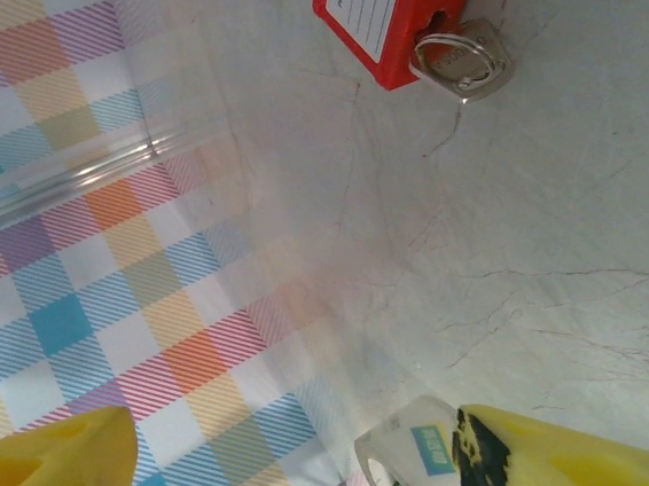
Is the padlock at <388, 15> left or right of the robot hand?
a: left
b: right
b
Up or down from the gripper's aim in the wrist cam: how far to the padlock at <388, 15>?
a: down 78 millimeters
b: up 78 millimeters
b
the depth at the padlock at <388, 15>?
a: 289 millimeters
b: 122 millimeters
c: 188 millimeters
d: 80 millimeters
b
